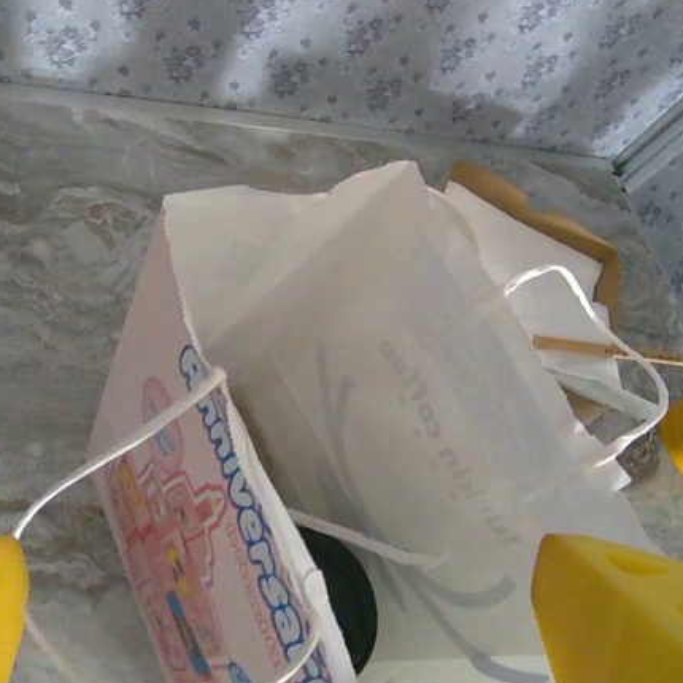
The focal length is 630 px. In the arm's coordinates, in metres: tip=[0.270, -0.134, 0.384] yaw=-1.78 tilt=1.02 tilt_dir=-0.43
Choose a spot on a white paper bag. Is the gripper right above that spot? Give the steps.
White paper bag: at (401, 407)
Where the gripper would land: (85, 673)
Gap right in the picture: about 0.121 m
Gap up in the picture: about 0.112 m
Picture right, in the arm's axes = (cos(yaw), sin(yaw)) = (cos(-1.78), sin(-1.78)) = (-0.208, -0.978)
Picture up, in the arm's axes = (-sin(yaw), cos(yaw)) = (0.978, -0.208)
Move = gap right * picture right + gap up * picture up = 0.121 * (-0.208, -0.978) + 0.112 * (0.978, -0.208) = (0.084, -0.142) m
Target = tip + move = (0.270, -0.134) + (0.084, -0.142) = (0.354, -0.276) m
Distance to move = sqrt(0.084^2 + (-0.142)^2) = 0.165 m
Lined up (within 0.02 m)? 0.165 >= 0.02, so no
